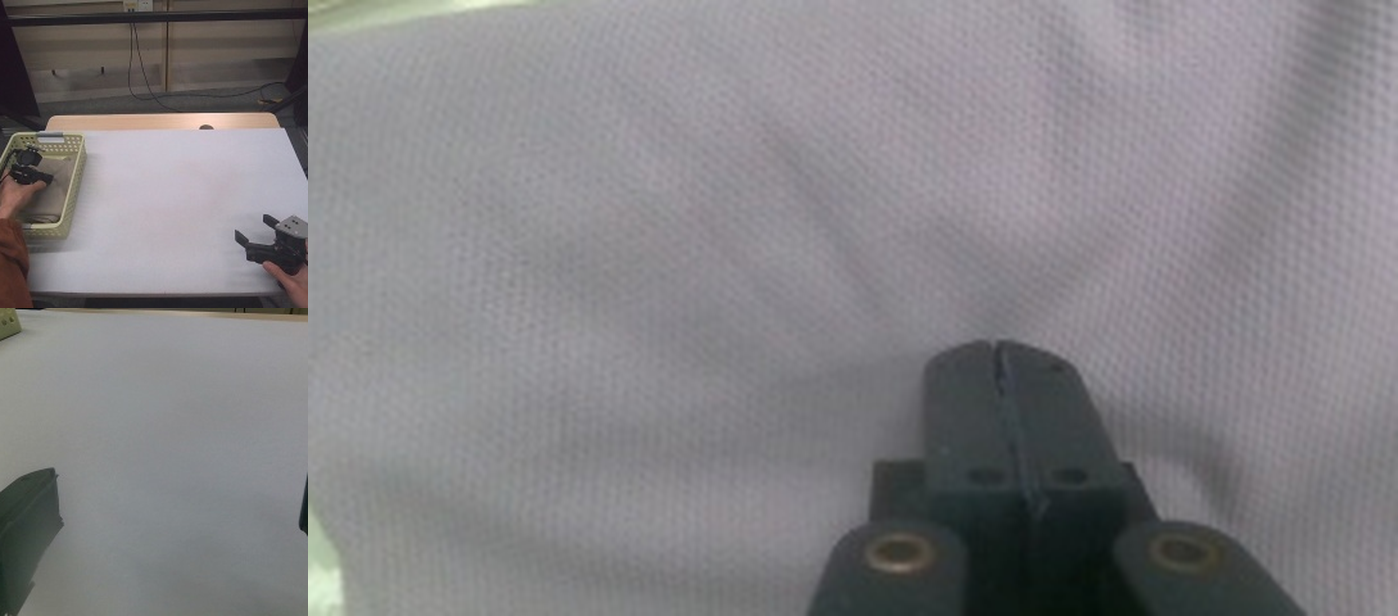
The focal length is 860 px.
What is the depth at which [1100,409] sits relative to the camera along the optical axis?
10.6 cm

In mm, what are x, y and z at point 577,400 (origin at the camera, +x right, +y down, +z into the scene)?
(-38, 13, 121)

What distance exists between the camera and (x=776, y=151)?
129 mm

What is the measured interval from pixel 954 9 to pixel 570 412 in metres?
0.081

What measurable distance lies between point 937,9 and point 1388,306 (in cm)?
7.9

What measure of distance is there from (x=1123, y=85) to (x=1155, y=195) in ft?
0.056

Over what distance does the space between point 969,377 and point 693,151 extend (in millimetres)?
58

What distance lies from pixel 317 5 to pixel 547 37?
0.035 m

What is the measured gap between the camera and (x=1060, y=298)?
0.125 meters

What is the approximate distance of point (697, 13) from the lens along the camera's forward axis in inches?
5.25

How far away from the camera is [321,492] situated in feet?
0.387

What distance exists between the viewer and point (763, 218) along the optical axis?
0.422 feet

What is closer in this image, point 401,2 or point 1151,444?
point 1151,444

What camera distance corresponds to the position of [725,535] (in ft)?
0.319

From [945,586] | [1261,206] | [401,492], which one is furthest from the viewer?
[1261,206]

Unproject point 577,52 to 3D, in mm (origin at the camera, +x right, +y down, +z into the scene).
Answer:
(-40, -38, 132)

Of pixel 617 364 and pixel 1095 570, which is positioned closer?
pixel 1095 570

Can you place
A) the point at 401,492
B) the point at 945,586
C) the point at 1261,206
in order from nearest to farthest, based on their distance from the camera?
the point at 945,586, the point at 401,492, the point at 1261,206

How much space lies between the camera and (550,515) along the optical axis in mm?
97

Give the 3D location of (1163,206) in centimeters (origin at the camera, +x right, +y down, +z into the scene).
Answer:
(4.6, -1.5, 12.7)

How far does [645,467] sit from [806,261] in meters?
0.037

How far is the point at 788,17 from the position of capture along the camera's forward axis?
0.133 metres

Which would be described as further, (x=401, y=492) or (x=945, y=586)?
(x=401, y=492)
